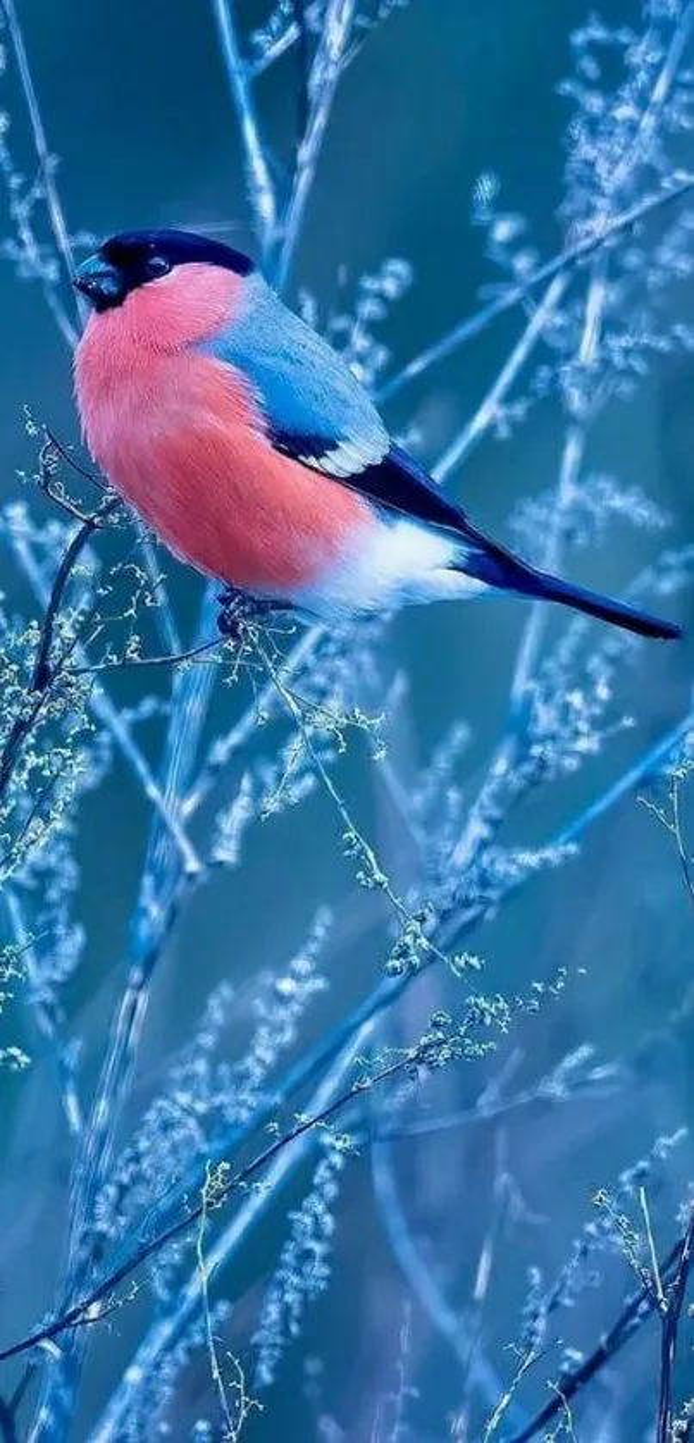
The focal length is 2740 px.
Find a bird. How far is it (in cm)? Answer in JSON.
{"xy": [271, 446], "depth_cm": 58.4}
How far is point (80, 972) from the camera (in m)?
0.63
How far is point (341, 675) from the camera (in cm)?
62.7
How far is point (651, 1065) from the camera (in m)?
0.64
